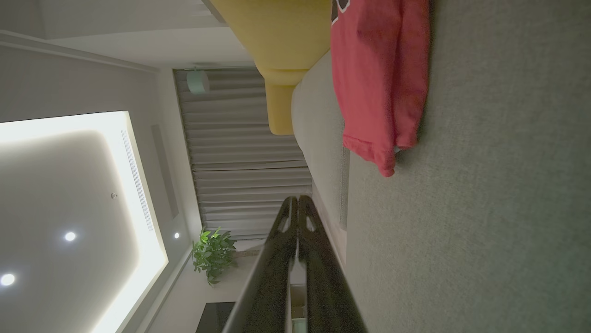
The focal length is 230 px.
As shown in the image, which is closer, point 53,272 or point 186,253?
point 53,272

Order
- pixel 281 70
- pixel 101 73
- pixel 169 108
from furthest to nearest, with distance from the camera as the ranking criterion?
pixel 169 108
pixel 101 73
pixel 281 70

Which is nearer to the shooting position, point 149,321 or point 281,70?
point 281,70

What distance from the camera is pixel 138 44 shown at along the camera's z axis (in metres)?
1.841

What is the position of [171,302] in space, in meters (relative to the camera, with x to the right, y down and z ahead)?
(-1.757, 1.656, 3.154)

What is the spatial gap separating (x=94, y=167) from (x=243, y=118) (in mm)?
1999

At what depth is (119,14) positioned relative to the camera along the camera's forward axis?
1465mm

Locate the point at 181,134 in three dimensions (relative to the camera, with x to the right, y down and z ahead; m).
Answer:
(-1.814, -0.791, 3.585)

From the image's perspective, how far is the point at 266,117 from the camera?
3.610 meters

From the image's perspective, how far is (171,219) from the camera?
3724 millimetres

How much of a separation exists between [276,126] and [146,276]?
109.41 inches

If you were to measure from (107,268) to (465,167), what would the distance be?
348.9 cm

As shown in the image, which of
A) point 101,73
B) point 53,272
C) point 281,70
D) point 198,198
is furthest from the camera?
point 198,198

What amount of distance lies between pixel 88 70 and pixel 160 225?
2164 millimetres

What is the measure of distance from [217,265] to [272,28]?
134.67 inches

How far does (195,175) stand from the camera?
389.4 cm

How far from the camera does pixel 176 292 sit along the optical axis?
3.324m

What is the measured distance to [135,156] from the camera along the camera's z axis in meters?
2.912

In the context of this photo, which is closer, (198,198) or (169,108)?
(169,108)

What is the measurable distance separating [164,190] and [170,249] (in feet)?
3.187

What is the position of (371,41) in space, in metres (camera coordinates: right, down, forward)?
(0.058, -0.109, 0.171)

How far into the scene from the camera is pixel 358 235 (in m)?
0.339

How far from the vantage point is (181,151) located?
3673mm
